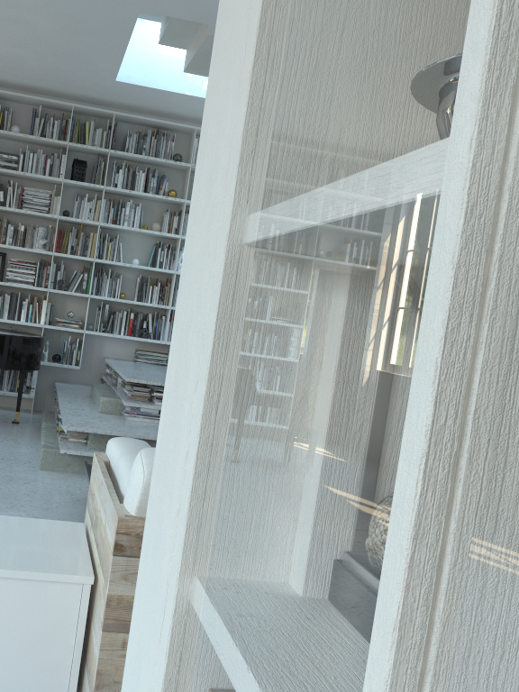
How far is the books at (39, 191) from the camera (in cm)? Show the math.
Edge pixels: (22, 190), (52, 194)
Actual size: about 30.1 cm
Apparent size = sqrt((52 - 22)^2 + (194 - 190)^2) = 30 px
Focal length: about 800 px
Distance from the camera = focal length * actual size / apparent size = 800 * 30.1 / 30 = 802.7 cm
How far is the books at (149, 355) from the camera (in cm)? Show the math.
Edge pixels: (134, 354), (168, 356)
Actual size: about 35.3 cm
Apparent size = sqrt((168 - 134)^2 + (356 - 354)^2) = 34 px
Distance from the camera = focal length * actual size / apparent size = 800 * 35.3 / 34 = 830.6 cm
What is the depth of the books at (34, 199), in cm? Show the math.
Edge pixels: (22, 197), (49, 199)
Actual size: about 28.1 cm
Apparent size = sqrt((49 - 22)^2 + (199 - 197)^2) = 27 px
Distance from the camera = focal length * actual size / apparent size = 800 * 28.1 / 27 = 832.6 cm
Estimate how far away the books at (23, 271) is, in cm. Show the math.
Edge pixels: (7, 269), (35, 271)
Actual size: about 28.8 cm
Apparent size = sqrt((35 - 7)^2 + (271 - 269)^2) = 28 px
Distance from the camera = focal length * actual size / apparent size = 800 * 28.8 / 28 = 822.9 cm
